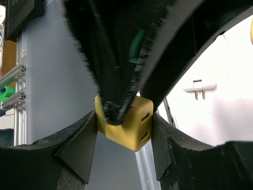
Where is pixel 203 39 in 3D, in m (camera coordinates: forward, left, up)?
(0.098, -0.047, 0.035)

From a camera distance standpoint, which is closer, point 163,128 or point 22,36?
point 163,128

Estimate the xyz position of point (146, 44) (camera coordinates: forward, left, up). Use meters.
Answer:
(0.066, -0.007, 0.021)

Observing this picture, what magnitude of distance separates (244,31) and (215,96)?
0.125 meters

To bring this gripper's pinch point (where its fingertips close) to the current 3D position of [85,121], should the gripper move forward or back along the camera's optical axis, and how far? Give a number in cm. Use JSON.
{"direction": "back", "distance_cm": 3.8}

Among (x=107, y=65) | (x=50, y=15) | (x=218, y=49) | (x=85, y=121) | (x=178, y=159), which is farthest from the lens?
(x=50, y=15)

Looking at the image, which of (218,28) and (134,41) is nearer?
(134,41)

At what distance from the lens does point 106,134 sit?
130mm

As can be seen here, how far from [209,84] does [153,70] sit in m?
0.192

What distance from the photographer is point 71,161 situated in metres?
0.080

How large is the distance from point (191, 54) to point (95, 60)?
6.3 cm

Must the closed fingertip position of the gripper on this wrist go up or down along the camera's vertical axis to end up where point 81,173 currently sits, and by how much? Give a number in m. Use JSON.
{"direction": "down", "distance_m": 0.030}

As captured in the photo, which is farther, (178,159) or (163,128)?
(163,128)

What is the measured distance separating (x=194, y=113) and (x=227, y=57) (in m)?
0.118

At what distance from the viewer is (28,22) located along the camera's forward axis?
694mm

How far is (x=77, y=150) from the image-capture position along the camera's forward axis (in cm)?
8.7

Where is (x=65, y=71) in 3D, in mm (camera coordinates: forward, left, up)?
(499, 207, 75)

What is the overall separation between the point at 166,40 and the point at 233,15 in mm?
53

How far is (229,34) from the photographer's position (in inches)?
11.17

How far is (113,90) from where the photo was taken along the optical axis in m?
0.092

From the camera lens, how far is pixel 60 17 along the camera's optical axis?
573 millimetres

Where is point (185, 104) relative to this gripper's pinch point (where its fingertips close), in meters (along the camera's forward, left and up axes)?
(0.151, -0.114, 0.000)

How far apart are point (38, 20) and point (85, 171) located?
750 mm

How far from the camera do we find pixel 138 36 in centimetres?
6.9

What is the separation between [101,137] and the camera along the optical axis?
1.239 ft

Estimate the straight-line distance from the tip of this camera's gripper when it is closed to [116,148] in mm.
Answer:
231

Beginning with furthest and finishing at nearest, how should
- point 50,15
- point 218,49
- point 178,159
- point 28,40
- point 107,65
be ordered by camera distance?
1. point 28,40
2. point 50,15
3. point 218,49
4. point 107,65
5. point 178,159
